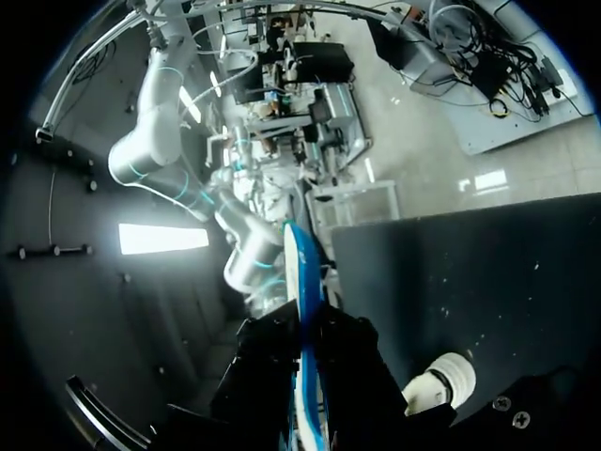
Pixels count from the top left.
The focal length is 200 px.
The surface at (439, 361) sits 6.4in from the camera.
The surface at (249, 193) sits 90.4in from the camera.
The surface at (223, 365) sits 128.4in from the camera.
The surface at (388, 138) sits 51.5in from the camera.
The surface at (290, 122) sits 72.3in from the camera.
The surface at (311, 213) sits 52.7in from the camera.
